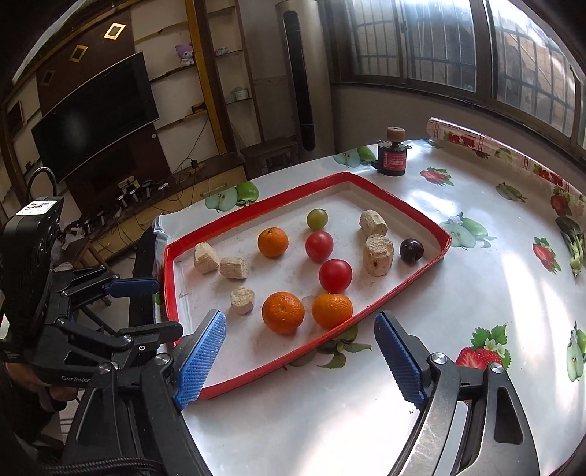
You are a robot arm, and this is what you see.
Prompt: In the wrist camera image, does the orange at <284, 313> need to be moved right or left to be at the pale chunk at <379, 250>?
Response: Right

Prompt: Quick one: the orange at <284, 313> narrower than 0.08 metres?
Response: Yes

